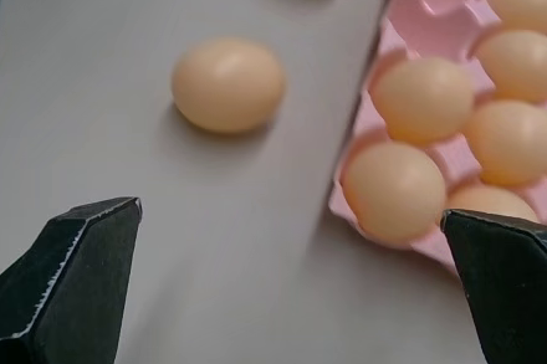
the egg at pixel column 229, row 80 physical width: 1.9in
